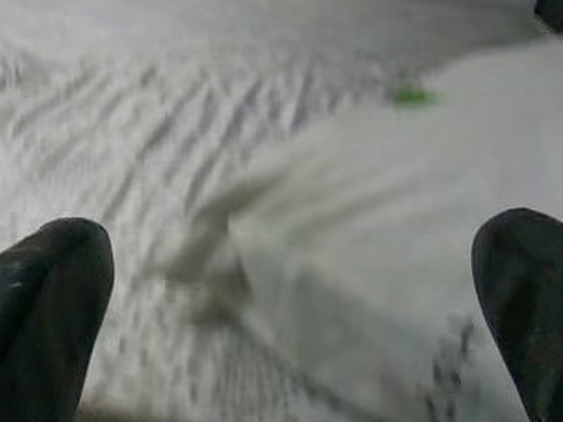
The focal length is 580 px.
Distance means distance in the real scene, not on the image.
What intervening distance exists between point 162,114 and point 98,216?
22.7 cm

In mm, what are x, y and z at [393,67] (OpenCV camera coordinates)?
(179, -230, 939)

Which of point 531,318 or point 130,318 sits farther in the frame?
point 130,318

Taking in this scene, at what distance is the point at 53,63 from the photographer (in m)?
0.776

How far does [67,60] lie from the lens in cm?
79.2

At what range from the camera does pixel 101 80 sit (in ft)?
2.448

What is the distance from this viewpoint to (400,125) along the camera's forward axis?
0.367 metres

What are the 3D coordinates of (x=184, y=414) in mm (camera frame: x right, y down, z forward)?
(-56, 117, 333)

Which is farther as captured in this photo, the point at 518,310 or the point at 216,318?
the point at 216,318

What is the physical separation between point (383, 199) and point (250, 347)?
0.136 meters

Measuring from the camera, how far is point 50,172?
54.1 cm

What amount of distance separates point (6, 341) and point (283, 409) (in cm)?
30.3

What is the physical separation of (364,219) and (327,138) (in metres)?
0.070

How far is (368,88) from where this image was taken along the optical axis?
84.3cm

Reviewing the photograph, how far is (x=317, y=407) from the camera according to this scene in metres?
0.351

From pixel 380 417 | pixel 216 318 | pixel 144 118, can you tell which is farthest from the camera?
pixel 144 118

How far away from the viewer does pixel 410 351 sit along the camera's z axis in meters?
0.291

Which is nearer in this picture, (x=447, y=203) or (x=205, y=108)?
(x=447, y=203)

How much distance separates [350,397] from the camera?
1.100ft

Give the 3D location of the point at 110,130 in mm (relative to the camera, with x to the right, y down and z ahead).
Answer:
(-188, -89, 632)

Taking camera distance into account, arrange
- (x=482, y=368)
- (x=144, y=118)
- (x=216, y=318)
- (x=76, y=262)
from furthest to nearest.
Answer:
(x=144, y=118)
(x=216, y=318)
(x=482, y=368)
(x=76, y=262)

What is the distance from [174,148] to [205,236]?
0.270 meters

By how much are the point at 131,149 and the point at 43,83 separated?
20.8 cm
